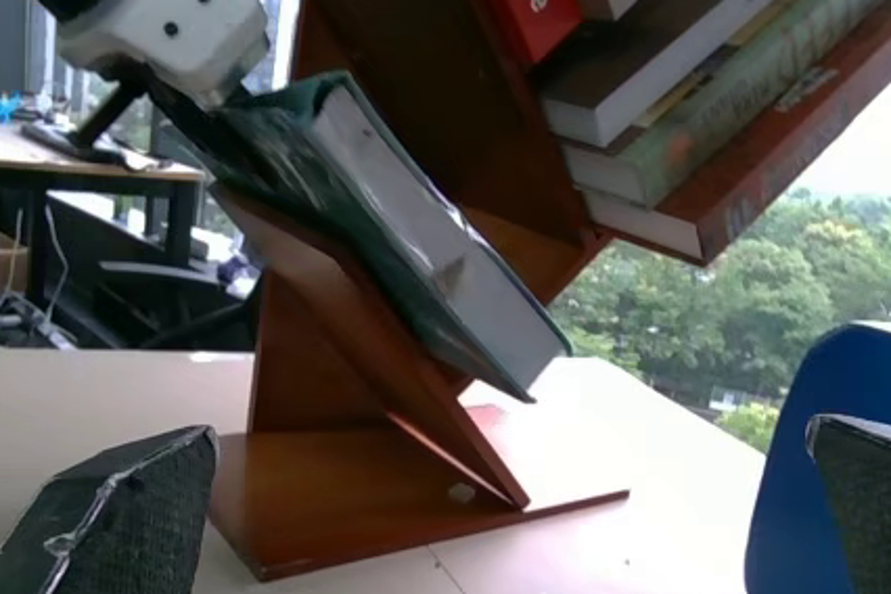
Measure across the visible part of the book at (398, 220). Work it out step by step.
True size ≈ 18.2 cm
Edges: (240, 95), (568, 355)
Apparent size = √((568 - 240)² + (355 - 95)²) = 419 px
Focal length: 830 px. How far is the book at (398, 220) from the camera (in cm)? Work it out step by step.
Depth = focal length × true size / apparent size = 830 × 18.2 / 419 = 36.1 cm
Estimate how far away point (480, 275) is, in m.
0.356
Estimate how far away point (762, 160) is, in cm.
41.1
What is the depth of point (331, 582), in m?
0.415
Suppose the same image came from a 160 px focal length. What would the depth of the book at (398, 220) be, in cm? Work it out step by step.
Depth = focal length × true size / apparent size = 160 × 18.2 / 419 = 6.9 cm
